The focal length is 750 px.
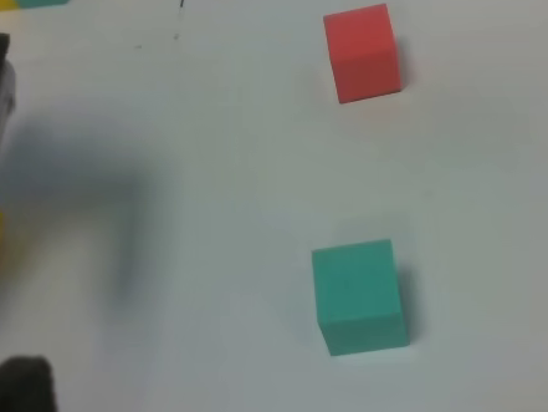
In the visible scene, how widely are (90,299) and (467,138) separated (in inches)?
9.21

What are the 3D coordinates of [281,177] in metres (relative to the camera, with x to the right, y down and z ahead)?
(0.004, -0.017, 0.445)

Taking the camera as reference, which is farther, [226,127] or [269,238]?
[226,127]

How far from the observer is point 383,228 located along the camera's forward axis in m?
0.41

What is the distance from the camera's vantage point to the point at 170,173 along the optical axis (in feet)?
1.52

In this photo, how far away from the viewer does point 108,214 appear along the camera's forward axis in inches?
17.83

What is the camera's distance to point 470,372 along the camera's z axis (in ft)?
1.15

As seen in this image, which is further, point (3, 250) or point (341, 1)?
point (341, 1)

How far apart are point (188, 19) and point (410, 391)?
328mm

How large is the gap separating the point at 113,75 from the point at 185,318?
0.21 m

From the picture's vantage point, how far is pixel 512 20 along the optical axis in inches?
19.26

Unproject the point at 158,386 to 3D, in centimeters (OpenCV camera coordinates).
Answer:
(-5.8, 9.0, 37.8)

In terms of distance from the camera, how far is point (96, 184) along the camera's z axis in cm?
47.0

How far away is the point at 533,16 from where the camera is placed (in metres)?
0.49

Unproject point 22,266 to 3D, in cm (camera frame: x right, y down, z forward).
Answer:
(-14.6, 3.5, 44.0)

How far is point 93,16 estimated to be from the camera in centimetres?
57.8

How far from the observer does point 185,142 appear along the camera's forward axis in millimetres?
478

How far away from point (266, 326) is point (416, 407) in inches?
3.38

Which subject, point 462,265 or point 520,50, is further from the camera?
point 520,50

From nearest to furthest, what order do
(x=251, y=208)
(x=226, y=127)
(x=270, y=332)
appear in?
(x=270, y=332) < (x=251, y=208) < (x=226, y=127)

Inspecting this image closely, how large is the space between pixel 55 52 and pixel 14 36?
0.150ft

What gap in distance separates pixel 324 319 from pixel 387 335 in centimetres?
3.3

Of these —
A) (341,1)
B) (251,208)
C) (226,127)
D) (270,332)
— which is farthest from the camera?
(341,1)
